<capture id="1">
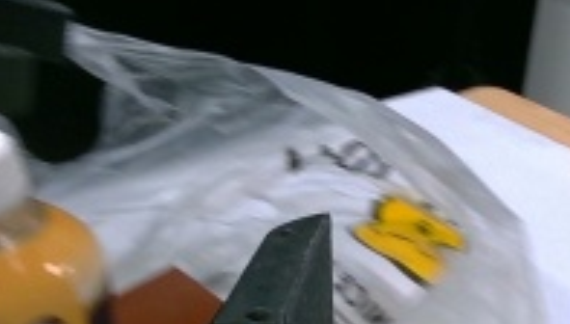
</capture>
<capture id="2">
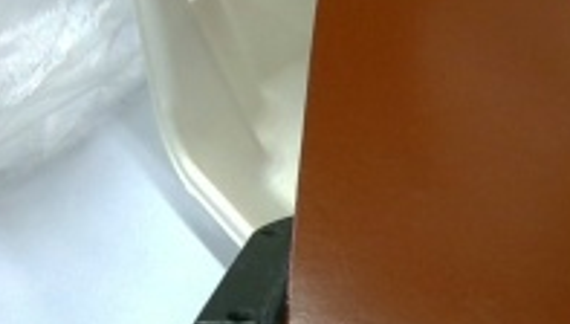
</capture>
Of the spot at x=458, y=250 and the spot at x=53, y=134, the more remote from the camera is the spot at x=53, y=134.
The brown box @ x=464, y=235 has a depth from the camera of 3 in.
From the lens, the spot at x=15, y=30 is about 8 in away.
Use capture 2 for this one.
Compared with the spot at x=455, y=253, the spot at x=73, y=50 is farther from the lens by 5 in.
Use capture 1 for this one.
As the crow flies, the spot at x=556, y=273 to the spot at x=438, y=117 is 10 in.
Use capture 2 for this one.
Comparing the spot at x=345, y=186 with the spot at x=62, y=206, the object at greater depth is the spot at x=62, y=206.
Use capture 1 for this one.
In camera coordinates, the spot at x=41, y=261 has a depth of 8 in.
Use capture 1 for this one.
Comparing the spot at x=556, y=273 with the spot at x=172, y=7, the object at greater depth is the spot at x=172, y=7.
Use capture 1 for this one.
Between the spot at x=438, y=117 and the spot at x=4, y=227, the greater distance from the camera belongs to the spot at x=438, y=117.
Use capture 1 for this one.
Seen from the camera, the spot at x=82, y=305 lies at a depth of 9 in.
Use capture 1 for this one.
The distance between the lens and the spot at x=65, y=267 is 8 in.
